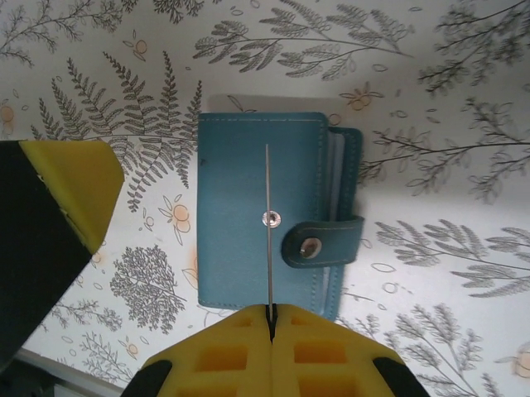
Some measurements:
Prompt: From the tips of the fingers, how far forward along the approach axis is the card holder at [232, 248] (mm)? Roughly is fine.
Response: 74 millimeters

Prompt: How far laterally do the gripper fingers have to travel to be aligned with the card holder at [232, 248] (mm)? Roughly is fine.
Response: 19 millimeters left

